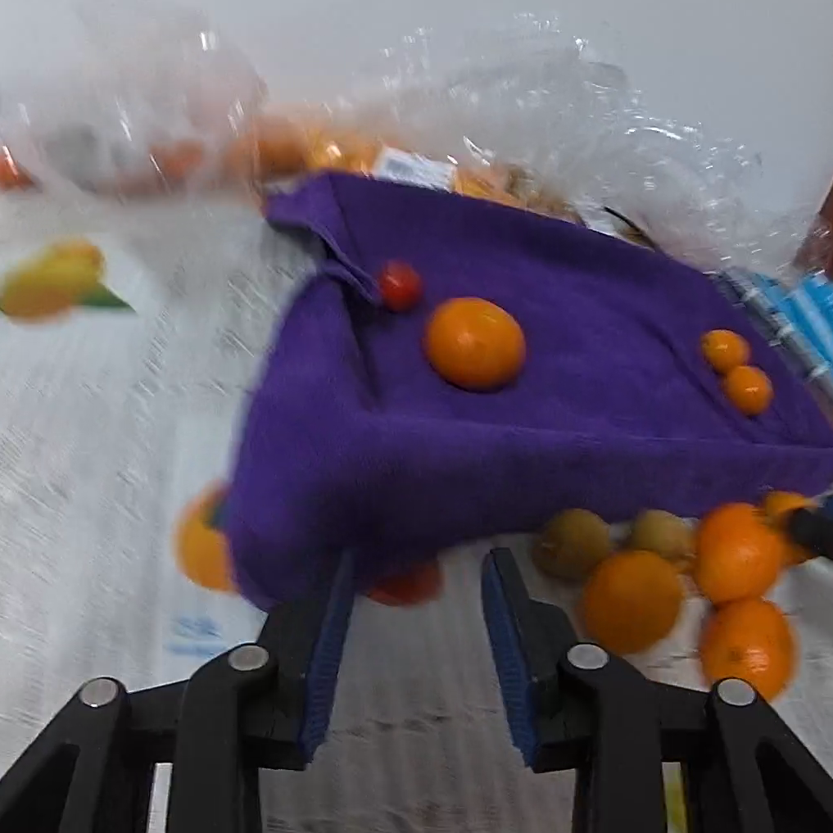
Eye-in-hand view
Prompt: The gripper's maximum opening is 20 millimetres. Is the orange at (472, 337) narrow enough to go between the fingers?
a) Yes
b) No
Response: b) No

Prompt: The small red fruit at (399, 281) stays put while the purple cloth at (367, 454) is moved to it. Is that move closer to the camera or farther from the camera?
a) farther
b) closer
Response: a) farther

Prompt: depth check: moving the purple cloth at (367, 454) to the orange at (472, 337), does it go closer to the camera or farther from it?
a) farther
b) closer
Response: a) farther

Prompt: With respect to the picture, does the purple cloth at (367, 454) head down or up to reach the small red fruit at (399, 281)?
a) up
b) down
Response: a) up

